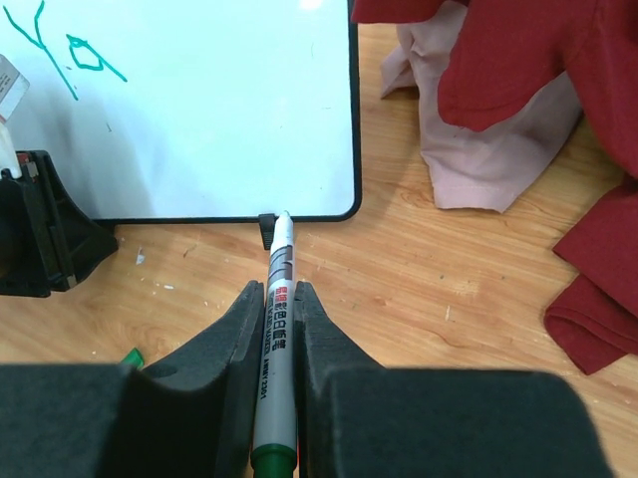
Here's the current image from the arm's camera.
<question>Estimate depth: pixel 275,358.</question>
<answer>Approx. 10.5 centimetres.</answer>
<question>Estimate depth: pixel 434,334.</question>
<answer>Approx. 32.4 centimetres.</answer>
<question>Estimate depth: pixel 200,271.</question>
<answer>Approx. 36.3 centimetres.</answer>
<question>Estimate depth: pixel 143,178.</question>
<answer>Approx. 34.4 centimetres.</answer>
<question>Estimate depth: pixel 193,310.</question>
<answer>Approx. 34.9 centimetres.</answer>
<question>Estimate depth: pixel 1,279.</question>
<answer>Approx. 28.4 centimetres.</answer>
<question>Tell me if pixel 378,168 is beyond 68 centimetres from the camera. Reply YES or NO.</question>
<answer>NO.</answer>
